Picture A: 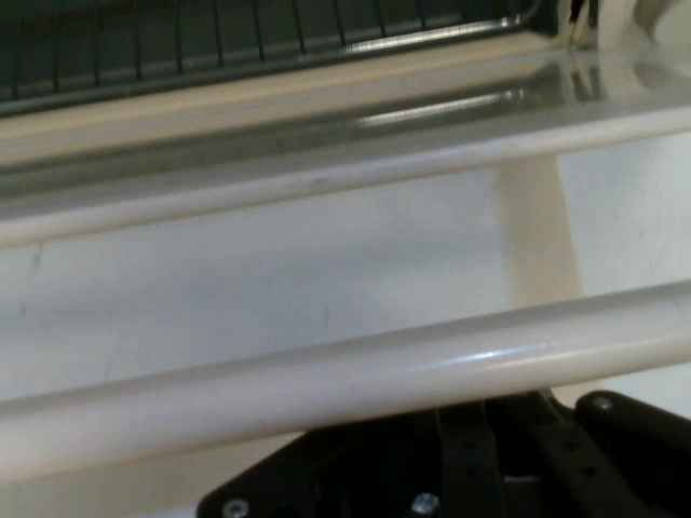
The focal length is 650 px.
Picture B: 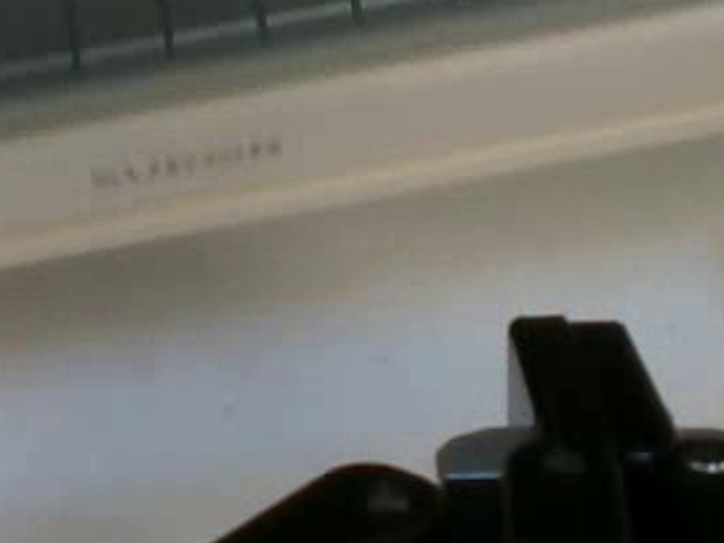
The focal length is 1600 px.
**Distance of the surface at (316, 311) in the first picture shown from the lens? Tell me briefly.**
It's 36.3 cm away.

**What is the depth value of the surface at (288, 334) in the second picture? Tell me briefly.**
Somewhere near 43.0 cm.

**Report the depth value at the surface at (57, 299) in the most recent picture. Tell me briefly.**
That's 44.3 cm.

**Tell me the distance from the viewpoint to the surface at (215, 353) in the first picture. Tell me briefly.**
It's roughly 35.7 cm from the lens.

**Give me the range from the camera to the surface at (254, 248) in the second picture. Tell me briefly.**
Its depth is about 44.9 cm.

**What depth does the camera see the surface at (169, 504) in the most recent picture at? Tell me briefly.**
About 39.7 cm from the camera.

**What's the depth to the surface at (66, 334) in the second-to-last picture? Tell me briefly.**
Estimated at 36.9 cm.

